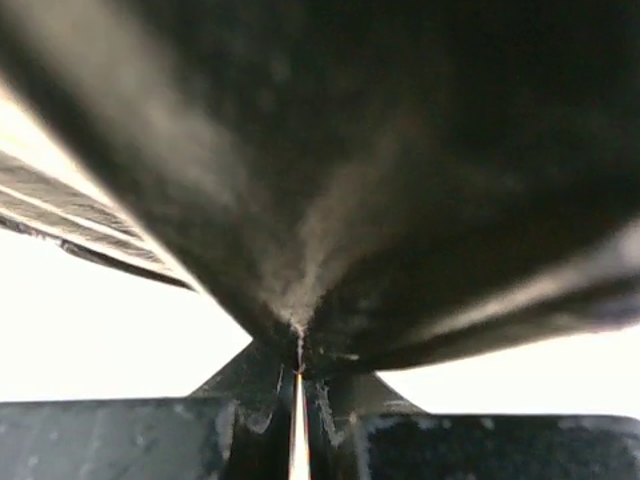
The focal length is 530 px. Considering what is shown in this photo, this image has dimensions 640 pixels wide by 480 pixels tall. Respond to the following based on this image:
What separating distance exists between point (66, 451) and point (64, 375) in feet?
0.90

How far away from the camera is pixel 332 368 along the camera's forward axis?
9.1cm

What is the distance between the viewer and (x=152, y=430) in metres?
0.03

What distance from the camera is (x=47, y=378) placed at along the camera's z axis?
0.884 feet

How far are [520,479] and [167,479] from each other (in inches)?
0.82

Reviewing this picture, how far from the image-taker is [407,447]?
1.29 inches

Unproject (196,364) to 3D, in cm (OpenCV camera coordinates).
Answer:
(-6.8, 6.8, 28.5)

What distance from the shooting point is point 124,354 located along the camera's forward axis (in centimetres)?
27.9

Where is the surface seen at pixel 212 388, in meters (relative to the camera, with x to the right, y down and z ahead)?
(-0.017, 0.024, 0.082)

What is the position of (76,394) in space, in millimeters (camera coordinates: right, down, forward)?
(-128, 81, 270)

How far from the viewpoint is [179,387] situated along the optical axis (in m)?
0.28

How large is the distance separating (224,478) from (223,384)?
0.05 m

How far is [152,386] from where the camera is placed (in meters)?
0.28

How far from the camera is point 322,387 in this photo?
8.2cm

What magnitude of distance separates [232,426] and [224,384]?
0.150 feet

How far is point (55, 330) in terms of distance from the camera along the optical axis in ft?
0.90
